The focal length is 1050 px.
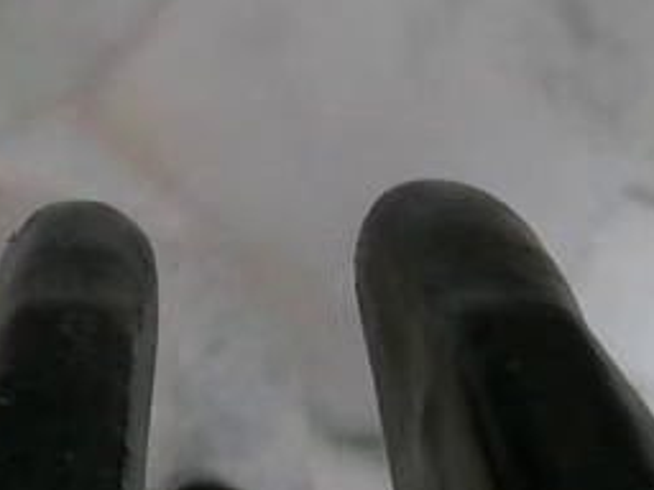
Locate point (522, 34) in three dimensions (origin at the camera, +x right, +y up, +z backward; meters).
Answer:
(0.130, 0.143, -0.715)

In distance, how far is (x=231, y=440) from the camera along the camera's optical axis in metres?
0.658

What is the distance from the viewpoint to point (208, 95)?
0.668 metres

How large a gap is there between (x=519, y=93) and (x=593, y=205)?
9.0 centimetres

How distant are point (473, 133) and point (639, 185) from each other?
0.393 feet

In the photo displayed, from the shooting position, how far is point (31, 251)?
0.307 feet

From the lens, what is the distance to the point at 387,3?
2.283 feet

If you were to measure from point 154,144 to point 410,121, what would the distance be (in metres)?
0.170

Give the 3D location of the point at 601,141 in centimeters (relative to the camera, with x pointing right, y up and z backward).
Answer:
(18.2, 7.0, -72.3)

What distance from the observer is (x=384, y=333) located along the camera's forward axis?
100 millimetres

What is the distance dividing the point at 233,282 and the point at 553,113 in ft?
0.801

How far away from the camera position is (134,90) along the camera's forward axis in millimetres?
659

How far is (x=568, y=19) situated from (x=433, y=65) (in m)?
0.103

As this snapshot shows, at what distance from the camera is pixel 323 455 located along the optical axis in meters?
0.669

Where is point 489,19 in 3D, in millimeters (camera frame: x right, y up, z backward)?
(108, 153, -710)

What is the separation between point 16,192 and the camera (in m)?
0.642

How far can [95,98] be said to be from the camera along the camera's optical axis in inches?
25.75
